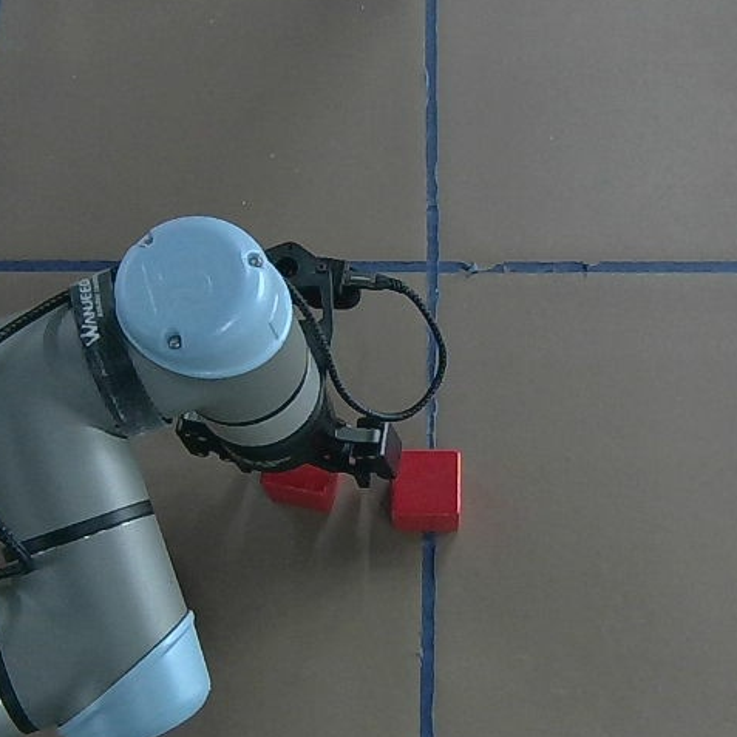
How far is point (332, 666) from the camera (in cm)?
78.4
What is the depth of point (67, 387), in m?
0.52
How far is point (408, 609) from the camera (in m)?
0.80
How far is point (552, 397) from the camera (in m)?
0.86
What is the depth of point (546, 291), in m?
0.89
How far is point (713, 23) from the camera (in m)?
0.98
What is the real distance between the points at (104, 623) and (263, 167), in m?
0.52
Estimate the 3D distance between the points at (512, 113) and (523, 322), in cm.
19.9
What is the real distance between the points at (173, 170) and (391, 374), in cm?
26.8
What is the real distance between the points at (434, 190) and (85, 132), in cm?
30.8
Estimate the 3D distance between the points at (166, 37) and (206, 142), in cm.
12.3
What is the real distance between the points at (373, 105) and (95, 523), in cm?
54.5
